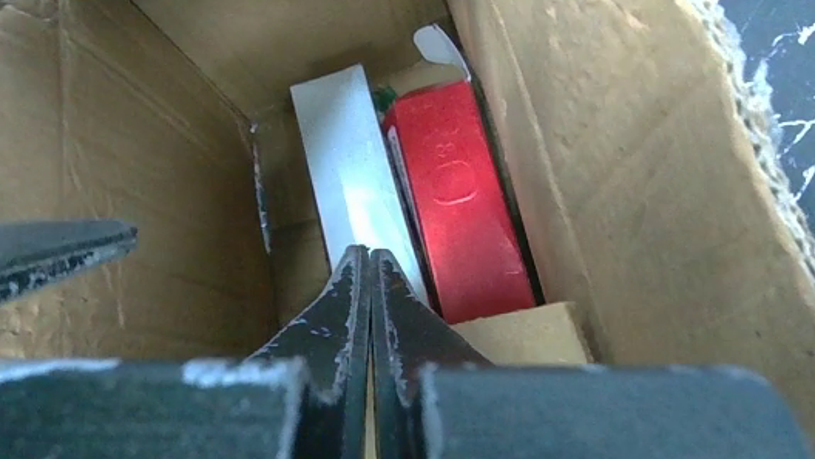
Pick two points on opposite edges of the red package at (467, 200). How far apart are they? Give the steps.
True size ~ 4.1 cm
Edge pixels: (414, 216), (500, 191)
Apparent size = sqrt((500 - 414)**2 + (216 - 191)**2) = 90 px
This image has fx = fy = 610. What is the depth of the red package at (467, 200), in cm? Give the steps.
Depth = focal length * true size / apparent size = 610 * 4.1 / 90 = 27.8 cm
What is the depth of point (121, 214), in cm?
21.5
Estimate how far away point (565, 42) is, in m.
0.124
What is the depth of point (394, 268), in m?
0.130
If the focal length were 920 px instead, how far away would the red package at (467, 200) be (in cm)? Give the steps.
Depth = focal length * true size / apparent size = 920 * 4.1 / 90 = 41.9 cm
